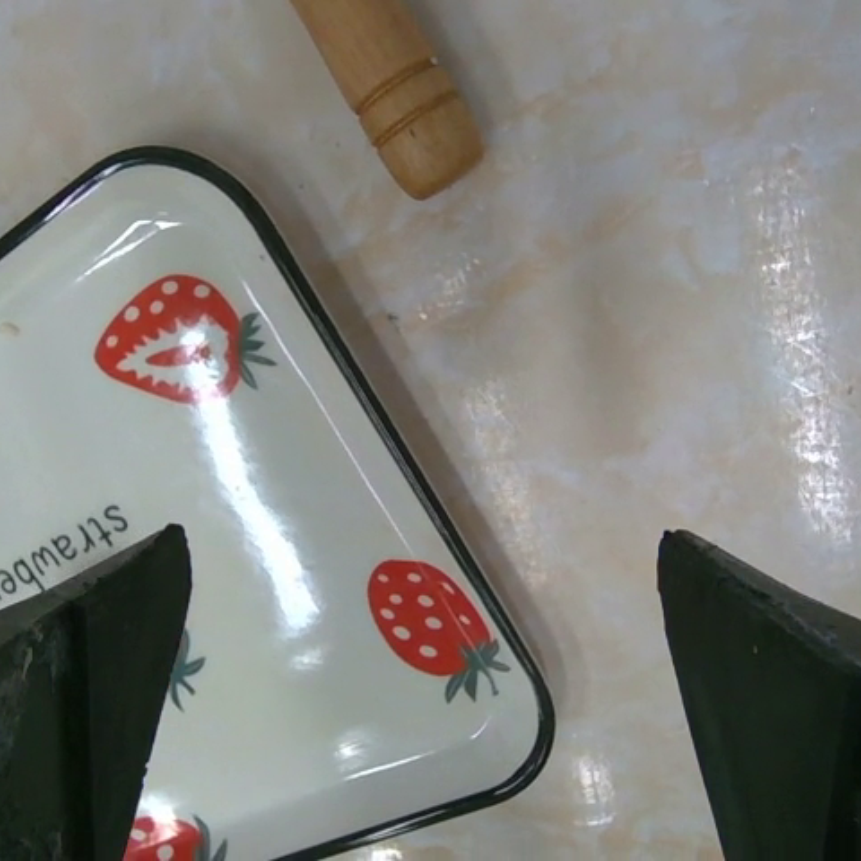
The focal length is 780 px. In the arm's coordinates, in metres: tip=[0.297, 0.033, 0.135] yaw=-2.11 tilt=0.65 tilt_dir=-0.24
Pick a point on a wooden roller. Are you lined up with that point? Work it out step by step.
Wooden roller: pixel (397, 88)
Going straight down, the gripper lands at: (505, 409)
Error right in the image ≈ -0.028 m
Error up in the image ≈ 0.096 m
Image right, in the arm's axes = (cos(yaw), sin(yaw)) = (cos(-2.11), sin(-2.11)) = (-0.513, -0.858)
Image up, in the arm's axes = (-sin(yaw), cos(yaw)) = (0.858, -0.513)
Move = error right · image right + error up · image up = -0.028 · (-0.513, -0.858) + 0.096 · (0.858, -0.513) = (0.097, -0.025) m
Goal = tip + move = (0.297, 0.033) + (0.097, -0.025) = (0.394, 0.008) m
Length of the move = √(0.097² + (-0.025)²) = 0.100 m
Lined up (within 0.02 m)? 0.100 ≥ 0.02, so no
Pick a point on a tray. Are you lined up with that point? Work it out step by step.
Tray: pixel (112, 393)
Going straight down, the gripper lands at: (505, 409)
Error right in the image ≈ -0.147 m
Error up in the image ≈ -0.002 m
Image right, in the arm's axes = (cos(yaw), sin(yaw)) = (cos(-2.11), sin(-2.11)) = (-0.513, -0.858)
Image up, in the arm's axes = (-sin(yaw), cos(yaw)) = (0.858, -0.513)
Move = error right · image right + error up · image up = -0.147 · (-0.513, -0.858) + (-0.002) · (0.858, -0.513) = (0.074, 0.127) m
Goal = tip + move = (0.297, 0.033) + (0.074, 0.127) = (0.371, 0.160) m
Length of the move = √(0.074² + 0.127²) = 0.147 m
Lined up (within 0.02 m)? 0.147 ≥ 0.02, so no
